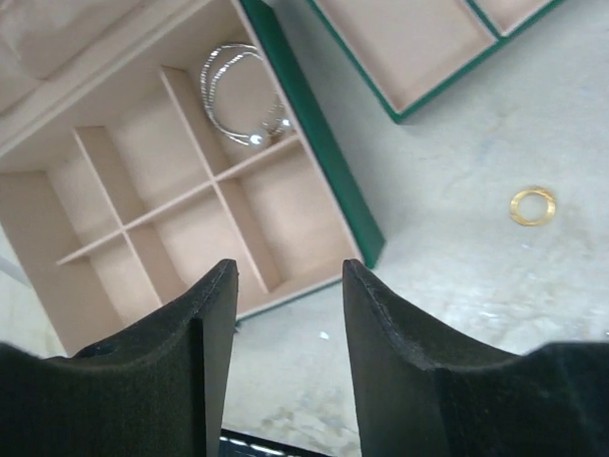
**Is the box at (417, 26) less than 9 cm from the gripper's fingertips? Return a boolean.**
False

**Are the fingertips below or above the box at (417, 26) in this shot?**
Below

